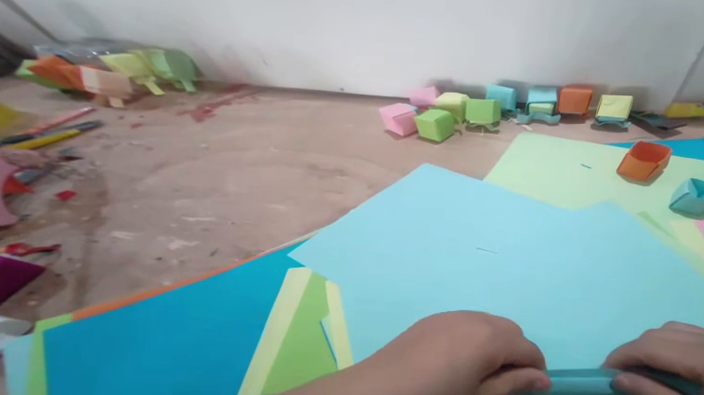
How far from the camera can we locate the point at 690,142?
263mm

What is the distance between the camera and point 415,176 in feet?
1.255

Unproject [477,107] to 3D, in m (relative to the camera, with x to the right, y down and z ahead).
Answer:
(0.159, -0.166, 0.398)

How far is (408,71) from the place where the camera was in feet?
1.694

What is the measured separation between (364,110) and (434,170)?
0.248 meters

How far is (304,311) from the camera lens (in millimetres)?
291

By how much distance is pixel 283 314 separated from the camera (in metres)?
0.300

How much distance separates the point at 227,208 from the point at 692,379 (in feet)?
1.578

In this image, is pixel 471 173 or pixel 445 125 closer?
pixel 471 173

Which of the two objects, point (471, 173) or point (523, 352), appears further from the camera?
point (471, 173)

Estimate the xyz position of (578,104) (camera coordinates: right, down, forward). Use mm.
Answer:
(288, -177, 344)

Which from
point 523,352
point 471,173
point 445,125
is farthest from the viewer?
point 445,125

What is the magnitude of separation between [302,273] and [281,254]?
1.69 inches

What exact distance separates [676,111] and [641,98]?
0.056 meters

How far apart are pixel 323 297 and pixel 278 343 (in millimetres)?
53

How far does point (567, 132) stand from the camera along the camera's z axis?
0.360 m

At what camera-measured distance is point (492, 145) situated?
15.15 inches

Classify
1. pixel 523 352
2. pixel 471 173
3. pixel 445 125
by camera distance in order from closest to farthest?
1. pixel 523 352
2. pixel 471 173
3. pixel 445 125

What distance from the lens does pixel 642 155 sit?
0.239 metres

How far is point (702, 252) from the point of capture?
0.548 feet

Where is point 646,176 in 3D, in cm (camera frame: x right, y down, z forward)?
(30.4, -3.9, 23.9)

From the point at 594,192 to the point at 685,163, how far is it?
0.139 m

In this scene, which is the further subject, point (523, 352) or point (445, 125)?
point (445, 125)
